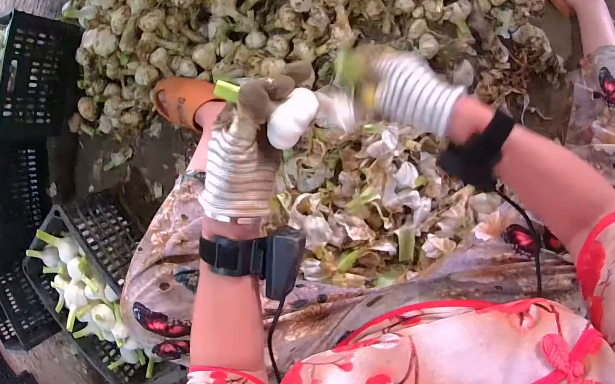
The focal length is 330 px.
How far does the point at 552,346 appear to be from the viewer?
5.86 inches

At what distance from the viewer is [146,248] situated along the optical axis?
435 mm

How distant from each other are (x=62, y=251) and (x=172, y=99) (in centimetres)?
40.4

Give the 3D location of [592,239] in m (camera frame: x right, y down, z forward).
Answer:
(0.235, 0.047, 0.199)

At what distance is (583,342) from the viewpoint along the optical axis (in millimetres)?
139

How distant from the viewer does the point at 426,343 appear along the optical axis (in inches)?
8.40

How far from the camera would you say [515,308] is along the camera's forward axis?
0.201 m

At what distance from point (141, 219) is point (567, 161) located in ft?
2.684

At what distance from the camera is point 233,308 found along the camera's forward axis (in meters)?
0.301

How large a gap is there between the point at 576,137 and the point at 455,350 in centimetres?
37.9

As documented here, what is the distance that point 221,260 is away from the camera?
11.75 inches

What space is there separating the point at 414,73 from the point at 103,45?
0.601m

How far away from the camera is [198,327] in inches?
11.92

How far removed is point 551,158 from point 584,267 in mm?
101

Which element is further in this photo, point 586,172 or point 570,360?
point 586,172

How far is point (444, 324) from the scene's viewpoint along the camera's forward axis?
8.84 inches

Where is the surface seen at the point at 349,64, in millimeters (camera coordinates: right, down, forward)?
(43, -136, 334)

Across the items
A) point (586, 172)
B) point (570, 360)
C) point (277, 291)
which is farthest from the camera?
point (277, 291)

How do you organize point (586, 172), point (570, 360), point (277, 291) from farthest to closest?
point (277, 291)
point (586, 172)
point (570, 360)

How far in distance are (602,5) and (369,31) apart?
0.469 m

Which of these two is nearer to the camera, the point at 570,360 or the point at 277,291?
the point at 570,360

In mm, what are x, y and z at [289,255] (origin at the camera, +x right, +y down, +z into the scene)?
(-16, 58, 298)
